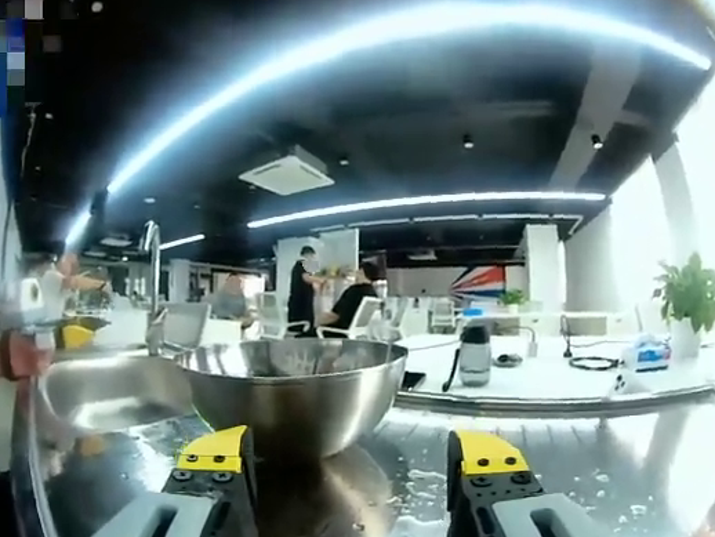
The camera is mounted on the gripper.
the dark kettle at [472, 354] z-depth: 0.54 meters
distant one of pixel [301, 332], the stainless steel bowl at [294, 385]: pixel [301, 332]
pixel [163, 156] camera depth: 2.79 meters
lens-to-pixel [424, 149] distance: 3.06 meters
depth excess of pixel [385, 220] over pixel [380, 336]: 1.95 meters
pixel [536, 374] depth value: 0.57 meters
